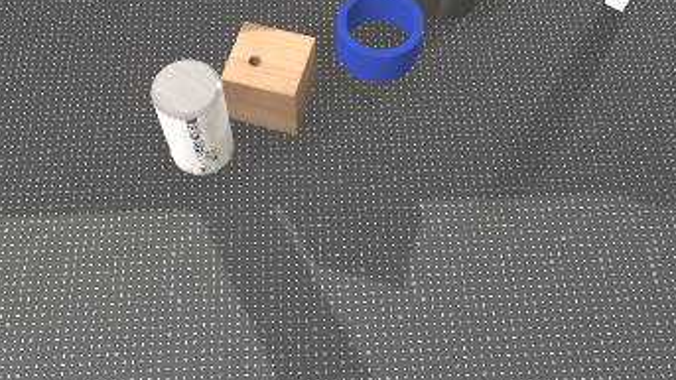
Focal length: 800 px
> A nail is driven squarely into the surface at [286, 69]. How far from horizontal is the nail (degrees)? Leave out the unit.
90
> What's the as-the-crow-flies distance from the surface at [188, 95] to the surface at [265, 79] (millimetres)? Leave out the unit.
93
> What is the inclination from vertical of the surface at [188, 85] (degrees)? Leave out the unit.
90
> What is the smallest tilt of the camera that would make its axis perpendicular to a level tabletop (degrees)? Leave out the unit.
25
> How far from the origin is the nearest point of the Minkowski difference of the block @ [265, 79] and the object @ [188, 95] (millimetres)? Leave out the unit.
12
